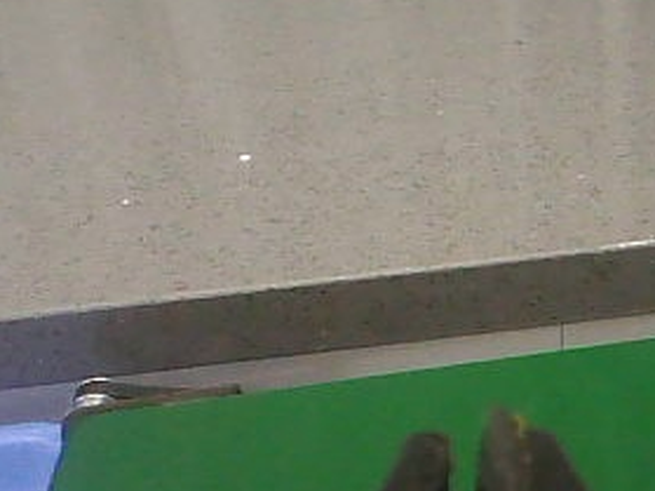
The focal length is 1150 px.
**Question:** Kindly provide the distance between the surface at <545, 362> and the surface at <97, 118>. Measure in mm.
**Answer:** 396

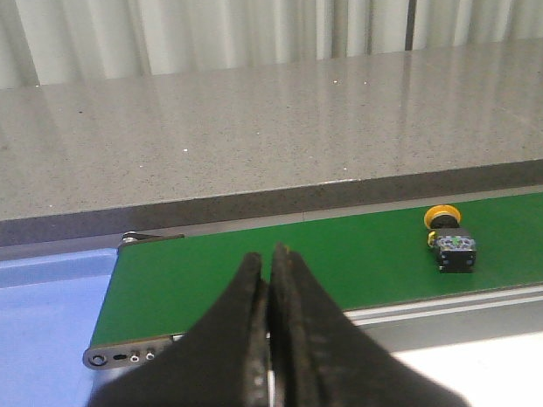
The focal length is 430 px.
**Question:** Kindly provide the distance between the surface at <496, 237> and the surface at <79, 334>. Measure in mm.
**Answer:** 481

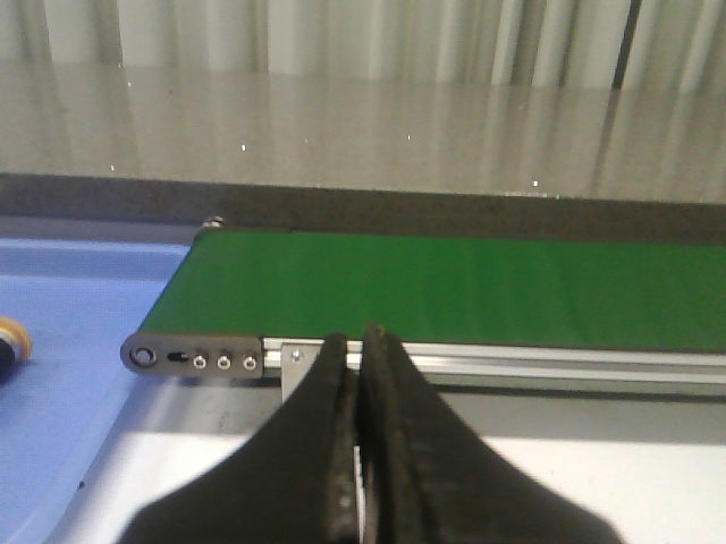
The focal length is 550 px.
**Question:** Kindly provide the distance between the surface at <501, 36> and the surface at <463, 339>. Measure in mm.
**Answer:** 890

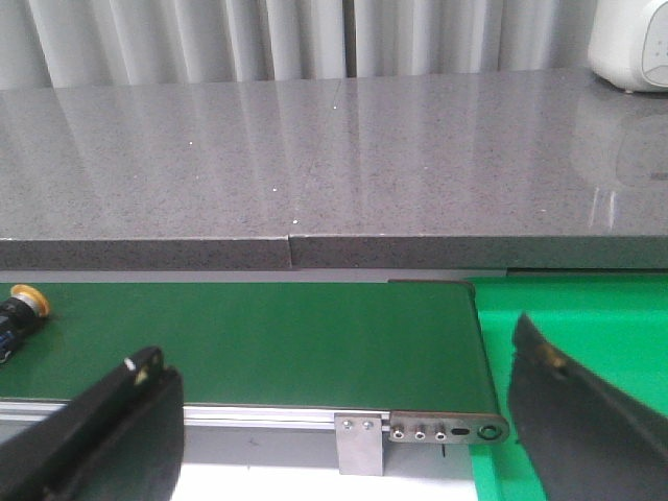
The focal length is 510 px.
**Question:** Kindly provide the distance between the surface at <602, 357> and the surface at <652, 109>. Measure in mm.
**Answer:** 491

